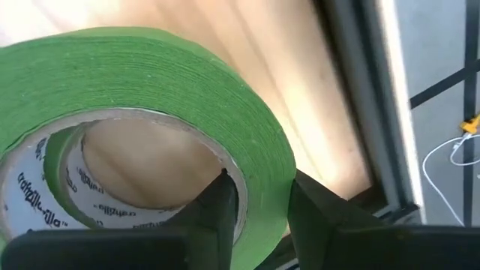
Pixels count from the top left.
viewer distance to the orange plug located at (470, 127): 1388 mm
